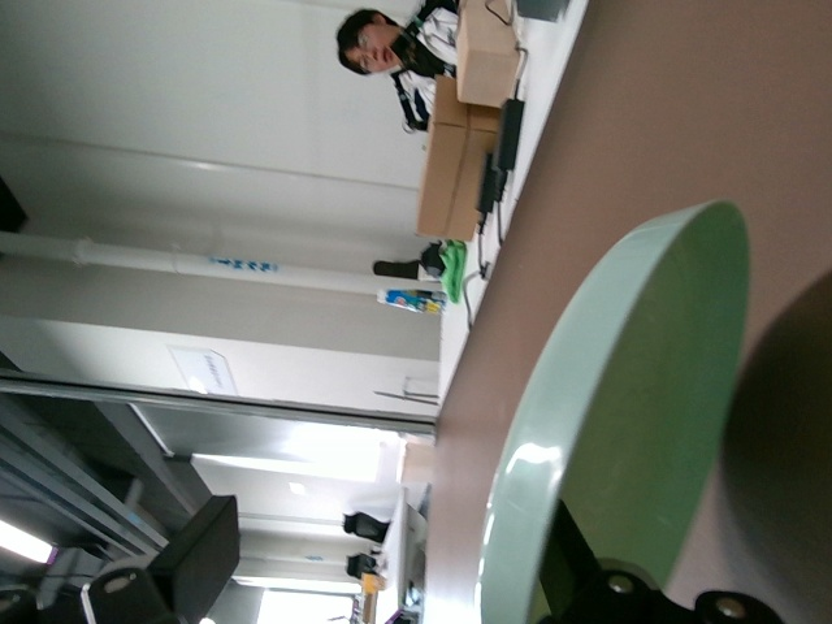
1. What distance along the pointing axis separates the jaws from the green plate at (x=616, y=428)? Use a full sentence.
In the gripper's forward direction, the gap from the tips to the green plate measures 0.026 m.
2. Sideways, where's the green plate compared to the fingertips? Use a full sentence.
Centering the tool tip on the green plate calls for a sideways translation of 0.084 m to the right.
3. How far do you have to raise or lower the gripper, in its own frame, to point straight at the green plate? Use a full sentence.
Relative to where the jaws point in the wrist view, the green plate is 0.018 m up.
